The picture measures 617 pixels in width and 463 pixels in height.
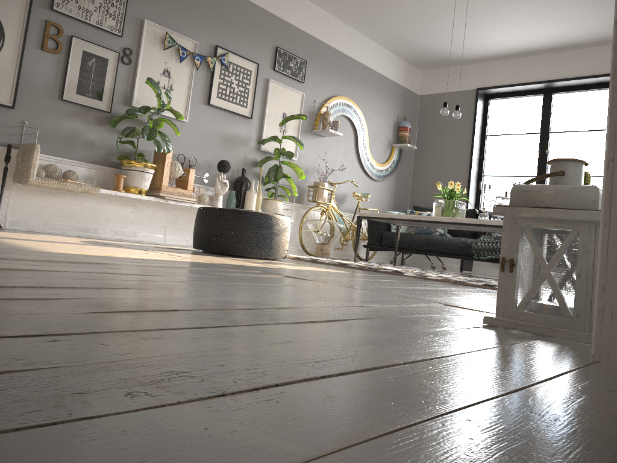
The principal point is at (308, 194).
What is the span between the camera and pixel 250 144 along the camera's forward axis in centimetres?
572

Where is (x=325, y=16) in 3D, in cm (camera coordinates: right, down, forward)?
(21, -220, 657)

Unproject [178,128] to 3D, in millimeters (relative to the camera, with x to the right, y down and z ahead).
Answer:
(-1123, -571, 4588)

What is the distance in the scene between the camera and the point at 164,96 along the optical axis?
489 cm

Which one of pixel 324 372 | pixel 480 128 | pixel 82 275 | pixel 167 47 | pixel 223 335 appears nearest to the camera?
pixel 324 372

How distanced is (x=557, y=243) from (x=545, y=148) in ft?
20.6

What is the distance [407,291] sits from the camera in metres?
2.35

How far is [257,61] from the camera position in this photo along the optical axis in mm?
5755

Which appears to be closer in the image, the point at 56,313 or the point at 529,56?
the point at 56,313

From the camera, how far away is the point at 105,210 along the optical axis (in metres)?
4.52

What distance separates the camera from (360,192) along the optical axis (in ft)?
23.6

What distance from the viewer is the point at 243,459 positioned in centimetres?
40

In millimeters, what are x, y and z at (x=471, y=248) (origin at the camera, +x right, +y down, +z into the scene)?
(1705, 555, 5578)

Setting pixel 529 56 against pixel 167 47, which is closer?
pixel 167 47

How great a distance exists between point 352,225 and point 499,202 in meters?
2.82

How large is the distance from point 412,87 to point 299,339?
762 centimetres

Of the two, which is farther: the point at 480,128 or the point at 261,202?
the point at 480,128

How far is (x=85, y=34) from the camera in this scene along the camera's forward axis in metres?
4.35

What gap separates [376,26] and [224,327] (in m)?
6.42

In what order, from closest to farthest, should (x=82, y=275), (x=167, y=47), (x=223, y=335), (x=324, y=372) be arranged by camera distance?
(x=324, y=372) < (x=223, y=335) < (x=82, y=275) < (x=167, y=47)

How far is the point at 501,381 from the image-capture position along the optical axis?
0.76 meters

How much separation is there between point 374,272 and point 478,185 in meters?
4.20

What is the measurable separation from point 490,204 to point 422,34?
3463cm
